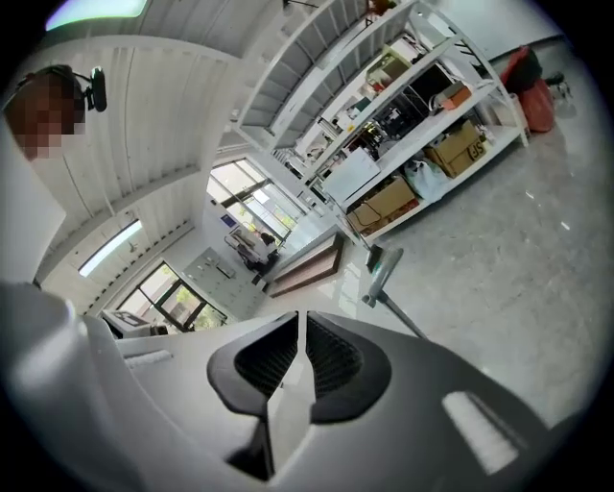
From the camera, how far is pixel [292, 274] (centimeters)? 239
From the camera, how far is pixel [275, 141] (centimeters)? 104
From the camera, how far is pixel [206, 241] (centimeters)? 359
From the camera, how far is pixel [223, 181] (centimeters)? 493
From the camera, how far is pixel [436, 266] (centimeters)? 66
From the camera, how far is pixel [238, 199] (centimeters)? 500
